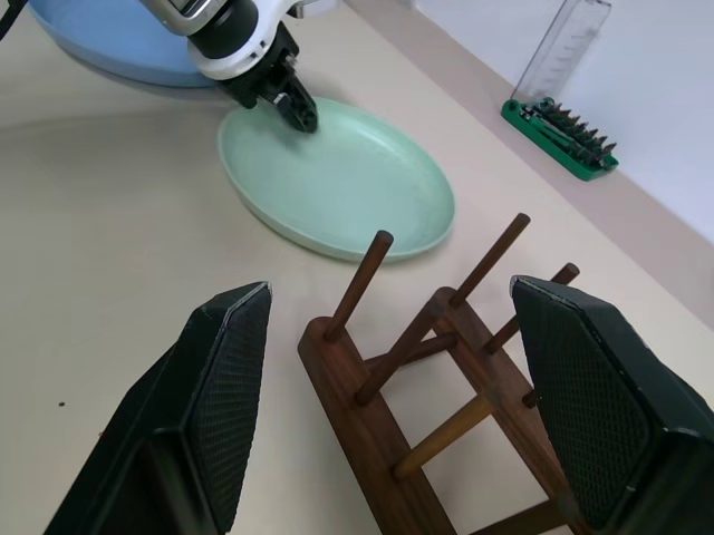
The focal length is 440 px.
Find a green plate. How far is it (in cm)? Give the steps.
Location: (336, 184)
Endpoints: (222, 123), (445, 235)
Apparent span = sqrt((445 - 222)**2 + (235 - 123)**2) = 250 px
True span ~ 19.4 cm
Depth = focal length * true span / apparent span = 440 * 19.4 / 250 = 34.1 cm
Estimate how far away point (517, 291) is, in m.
0.10
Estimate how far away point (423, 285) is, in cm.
31.0
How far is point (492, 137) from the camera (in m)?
0.53
